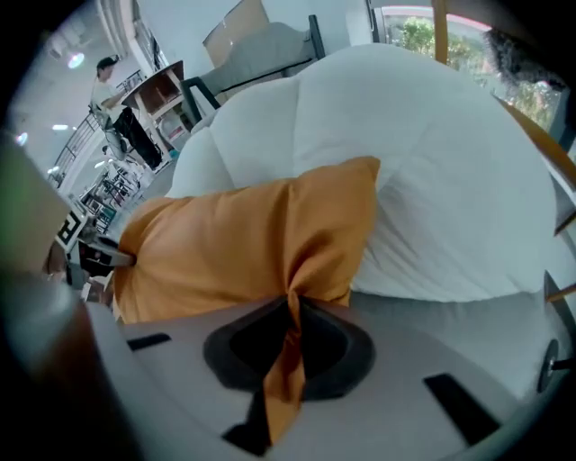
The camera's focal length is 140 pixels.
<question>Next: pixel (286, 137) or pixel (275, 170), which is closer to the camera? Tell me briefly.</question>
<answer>Looks like pixel (286, 137).</answer>
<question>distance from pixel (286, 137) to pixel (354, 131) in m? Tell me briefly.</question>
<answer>That's roughly 0.130 metres.</answer>
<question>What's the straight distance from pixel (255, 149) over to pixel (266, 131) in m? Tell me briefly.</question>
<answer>The distance is about 0.047 metres.</answer>
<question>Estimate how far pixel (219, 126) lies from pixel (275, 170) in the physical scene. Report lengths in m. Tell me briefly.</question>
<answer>approx 0.191 metres</answer>
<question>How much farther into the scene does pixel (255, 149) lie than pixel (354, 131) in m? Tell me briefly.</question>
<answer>Depth difference is 0.110 metres.</answer>
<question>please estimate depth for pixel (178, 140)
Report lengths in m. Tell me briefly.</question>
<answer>Somewhere near 1.126 metres.</answer>
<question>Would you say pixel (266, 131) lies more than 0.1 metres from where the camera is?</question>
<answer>yes</answer>
